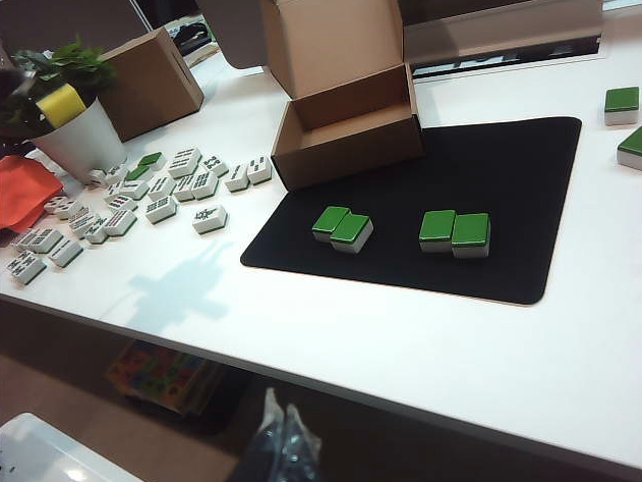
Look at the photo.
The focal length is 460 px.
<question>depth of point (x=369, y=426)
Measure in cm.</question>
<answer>Roughly 124.8 centimetres from the viewpoint.</answer>
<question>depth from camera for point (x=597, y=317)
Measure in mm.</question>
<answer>371 millimetres.</answer>
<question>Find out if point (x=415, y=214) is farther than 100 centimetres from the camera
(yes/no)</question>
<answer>No</answer>
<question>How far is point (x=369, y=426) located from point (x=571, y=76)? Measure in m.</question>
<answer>Just about 0.975 metres.</answer>
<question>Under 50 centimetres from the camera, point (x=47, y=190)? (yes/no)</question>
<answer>No</answer>
